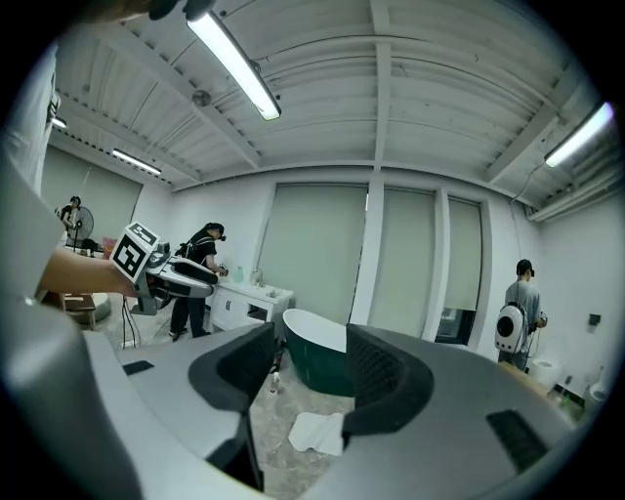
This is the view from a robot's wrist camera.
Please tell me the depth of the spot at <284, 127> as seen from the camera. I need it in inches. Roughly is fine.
about 60 in
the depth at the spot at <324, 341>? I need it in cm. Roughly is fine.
about 152 cm
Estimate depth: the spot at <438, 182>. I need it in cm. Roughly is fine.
about 152 cm
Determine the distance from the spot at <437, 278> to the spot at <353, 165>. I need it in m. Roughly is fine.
about 1.88 m
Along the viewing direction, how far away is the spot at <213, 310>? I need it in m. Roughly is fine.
about 1.68 m
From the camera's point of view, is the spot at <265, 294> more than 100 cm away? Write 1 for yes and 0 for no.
1
